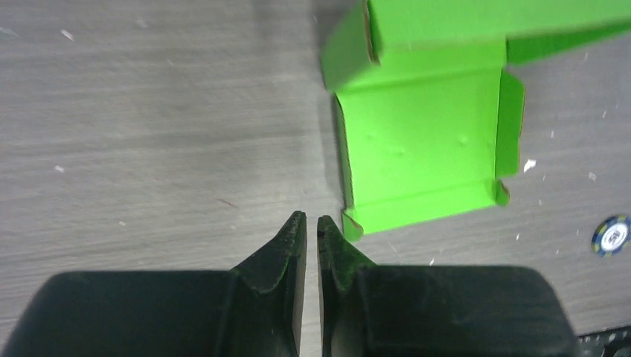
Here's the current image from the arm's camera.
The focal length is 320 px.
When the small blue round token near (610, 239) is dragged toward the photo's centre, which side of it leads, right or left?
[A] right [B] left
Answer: [B]
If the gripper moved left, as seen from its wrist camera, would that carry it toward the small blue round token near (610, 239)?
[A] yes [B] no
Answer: [B]
